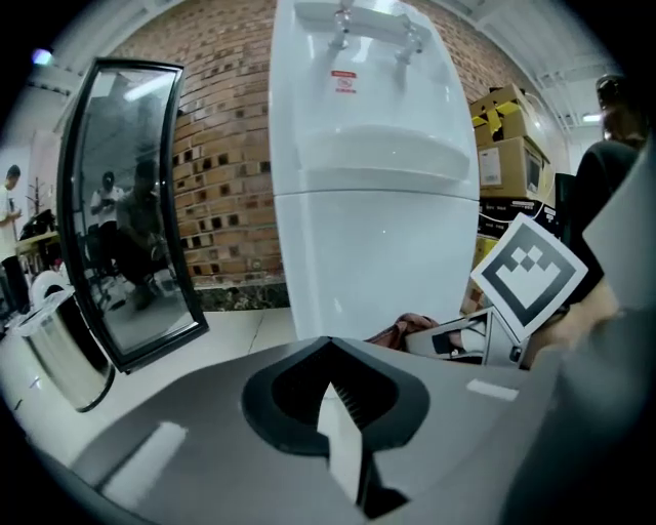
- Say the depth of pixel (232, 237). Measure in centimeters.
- Its depth is about 53.8 cm.
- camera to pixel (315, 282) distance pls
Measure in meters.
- 0.177 m from the camera.
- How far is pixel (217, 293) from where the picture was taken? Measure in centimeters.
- Close to 57.9 cm.
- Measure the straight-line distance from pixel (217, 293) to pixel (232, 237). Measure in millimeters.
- Straight line: 258 mm.
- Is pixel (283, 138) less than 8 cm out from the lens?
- No.
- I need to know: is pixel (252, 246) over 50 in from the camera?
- No.
